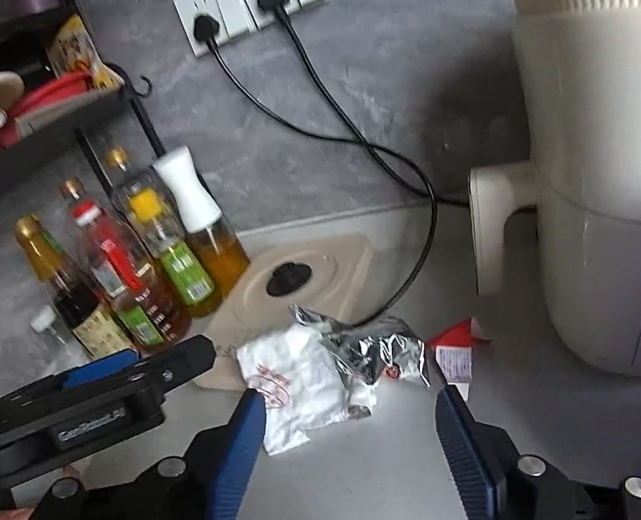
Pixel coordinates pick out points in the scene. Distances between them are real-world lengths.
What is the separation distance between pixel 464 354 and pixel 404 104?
0.259 meters

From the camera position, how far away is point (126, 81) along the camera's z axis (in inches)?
16.66

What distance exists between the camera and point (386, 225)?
454 millimetres

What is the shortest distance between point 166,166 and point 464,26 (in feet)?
1.176

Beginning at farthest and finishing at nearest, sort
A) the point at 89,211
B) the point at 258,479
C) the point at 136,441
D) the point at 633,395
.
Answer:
the point at 89,211
the point at 136,441
the point at 258,479
the point at 633,395

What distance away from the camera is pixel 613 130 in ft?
0.438

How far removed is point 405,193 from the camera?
1.419 feet

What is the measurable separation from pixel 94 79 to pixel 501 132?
1.679ft

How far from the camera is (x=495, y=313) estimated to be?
0.314 m

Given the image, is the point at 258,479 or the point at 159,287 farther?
the point at 159,287

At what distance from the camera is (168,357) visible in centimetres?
16.5

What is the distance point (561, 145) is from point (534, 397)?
17.4 cm

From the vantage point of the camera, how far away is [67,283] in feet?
1.304

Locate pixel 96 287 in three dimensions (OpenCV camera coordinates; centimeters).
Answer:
(-29.0, 2.9, 43.3)

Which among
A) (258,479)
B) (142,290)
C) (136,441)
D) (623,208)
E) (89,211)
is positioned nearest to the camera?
(623,208)

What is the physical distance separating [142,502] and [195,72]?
47.3 cm

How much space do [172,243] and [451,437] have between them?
1.430 ft

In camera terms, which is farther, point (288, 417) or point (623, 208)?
point (288, 417)

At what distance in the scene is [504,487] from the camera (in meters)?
0.063

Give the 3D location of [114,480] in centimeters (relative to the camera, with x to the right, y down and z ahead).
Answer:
(-21.9, 22.0, 30.5)

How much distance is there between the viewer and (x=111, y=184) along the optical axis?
1.836ft

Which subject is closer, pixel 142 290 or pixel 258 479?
pixel 258 479

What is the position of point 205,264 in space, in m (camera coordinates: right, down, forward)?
(-0.152, 0.004, 0.494)
